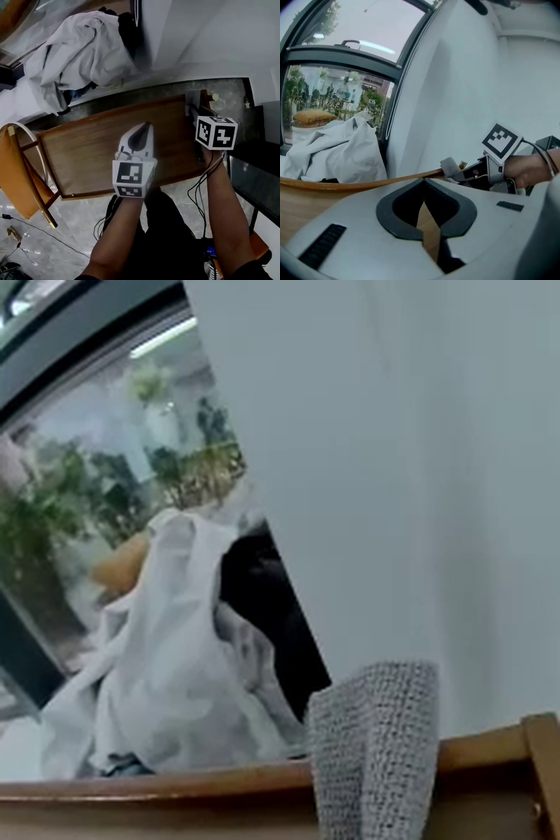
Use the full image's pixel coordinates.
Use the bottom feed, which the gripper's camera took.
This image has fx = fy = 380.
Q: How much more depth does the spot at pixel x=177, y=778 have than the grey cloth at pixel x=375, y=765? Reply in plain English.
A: Something like 50mm.
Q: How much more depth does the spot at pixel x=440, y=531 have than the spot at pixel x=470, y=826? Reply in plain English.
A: Something like 157mm.
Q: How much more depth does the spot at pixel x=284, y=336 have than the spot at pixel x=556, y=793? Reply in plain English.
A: Something like 147mm.
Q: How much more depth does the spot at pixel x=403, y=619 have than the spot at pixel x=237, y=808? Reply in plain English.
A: Something like 148mm.
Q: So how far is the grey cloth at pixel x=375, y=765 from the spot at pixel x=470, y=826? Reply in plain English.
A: ~37mm
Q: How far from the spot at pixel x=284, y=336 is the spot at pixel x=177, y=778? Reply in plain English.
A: I'd say 230mm.
